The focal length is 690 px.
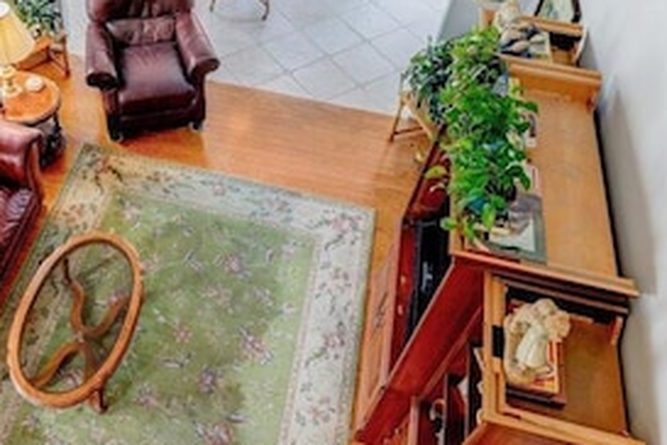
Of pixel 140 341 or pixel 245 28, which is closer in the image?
pixel 140 341

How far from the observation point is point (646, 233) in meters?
2.84

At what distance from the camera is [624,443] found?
2482 millimetres

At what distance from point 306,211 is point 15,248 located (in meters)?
2.04

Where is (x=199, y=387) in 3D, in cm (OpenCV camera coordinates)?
(-80, 95, 404)

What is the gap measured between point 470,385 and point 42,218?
3.02 m

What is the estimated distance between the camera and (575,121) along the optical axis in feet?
11.2

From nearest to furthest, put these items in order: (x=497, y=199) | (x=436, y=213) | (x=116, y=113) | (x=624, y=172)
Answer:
(x=497, y=199) → (x=624, y=172) → (x=436, y=213) → (x=116, y=113)

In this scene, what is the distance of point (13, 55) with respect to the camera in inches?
156

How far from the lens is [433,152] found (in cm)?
382

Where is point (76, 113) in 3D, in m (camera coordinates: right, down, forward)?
(-2.06, -0.87, 5.23)

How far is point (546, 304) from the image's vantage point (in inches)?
102

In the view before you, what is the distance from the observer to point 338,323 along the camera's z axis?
453 centimetres

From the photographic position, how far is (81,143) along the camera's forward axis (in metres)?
5.04

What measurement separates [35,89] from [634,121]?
3.56 meters

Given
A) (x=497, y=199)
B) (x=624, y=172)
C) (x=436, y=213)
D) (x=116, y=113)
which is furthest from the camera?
(x=116, y=113)

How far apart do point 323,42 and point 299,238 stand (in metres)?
2.28

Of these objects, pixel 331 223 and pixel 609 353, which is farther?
pixel 331 223

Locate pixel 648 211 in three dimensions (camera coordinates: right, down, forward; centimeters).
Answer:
(107, -6, 286)

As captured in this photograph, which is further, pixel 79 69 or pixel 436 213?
pixel 79 69

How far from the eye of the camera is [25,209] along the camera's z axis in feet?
13.2

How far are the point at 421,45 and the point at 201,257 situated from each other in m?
3.12

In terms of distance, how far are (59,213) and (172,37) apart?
1689mm
